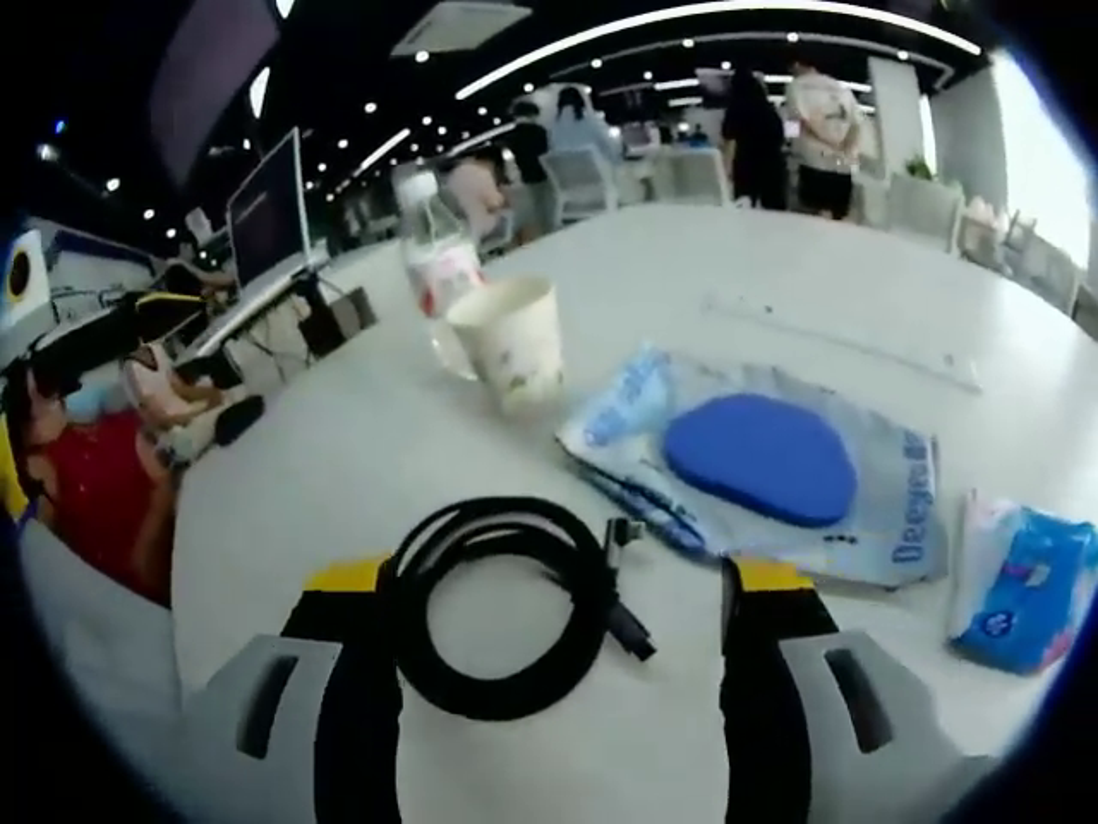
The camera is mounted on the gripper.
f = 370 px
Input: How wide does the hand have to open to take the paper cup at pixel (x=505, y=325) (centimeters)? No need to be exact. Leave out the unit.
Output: 6
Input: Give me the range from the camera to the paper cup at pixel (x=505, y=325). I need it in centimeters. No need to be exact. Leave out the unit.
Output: 19
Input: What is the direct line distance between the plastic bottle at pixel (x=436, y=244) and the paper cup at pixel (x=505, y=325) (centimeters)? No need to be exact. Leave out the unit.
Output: 10
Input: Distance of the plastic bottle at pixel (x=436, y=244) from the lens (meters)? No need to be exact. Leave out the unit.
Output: 0.24
